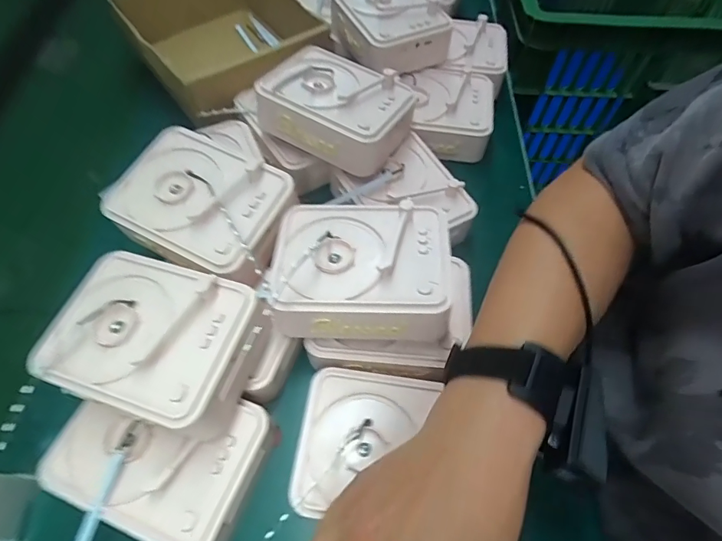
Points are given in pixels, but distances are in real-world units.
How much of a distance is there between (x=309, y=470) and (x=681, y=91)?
0.34m

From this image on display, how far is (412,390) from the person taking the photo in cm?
30.9

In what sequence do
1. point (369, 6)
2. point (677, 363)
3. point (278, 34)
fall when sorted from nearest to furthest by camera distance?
1. point (677, 363)
2. point (369, 6)
3. point (278, 34)

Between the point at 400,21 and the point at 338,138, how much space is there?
0.18 metres

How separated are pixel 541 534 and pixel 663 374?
137 millimetres

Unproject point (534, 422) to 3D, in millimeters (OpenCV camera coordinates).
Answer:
(91, 79, 226)

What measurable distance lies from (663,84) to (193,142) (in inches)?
21.70

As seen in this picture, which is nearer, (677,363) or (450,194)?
(677,363)

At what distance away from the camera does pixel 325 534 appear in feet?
0.76

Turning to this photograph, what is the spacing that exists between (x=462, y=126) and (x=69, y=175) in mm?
420

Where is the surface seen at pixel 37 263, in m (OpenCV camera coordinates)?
(-0.318, -0.006, 0.425)

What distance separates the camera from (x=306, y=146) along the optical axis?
39.2 cm

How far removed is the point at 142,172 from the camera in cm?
34.0

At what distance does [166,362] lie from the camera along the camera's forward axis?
262mm

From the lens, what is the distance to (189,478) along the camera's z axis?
0.28m

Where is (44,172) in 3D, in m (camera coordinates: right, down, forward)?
(-0.339, -0.104, 0.462)

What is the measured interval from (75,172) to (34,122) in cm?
9.3

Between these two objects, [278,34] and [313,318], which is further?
[278,34]

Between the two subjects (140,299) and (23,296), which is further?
(23,296)

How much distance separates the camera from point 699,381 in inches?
9.01

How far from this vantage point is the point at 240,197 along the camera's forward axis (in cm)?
32.9

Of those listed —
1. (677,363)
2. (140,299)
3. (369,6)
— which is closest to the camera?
(677,363)

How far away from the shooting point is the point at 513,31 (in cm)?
52.3
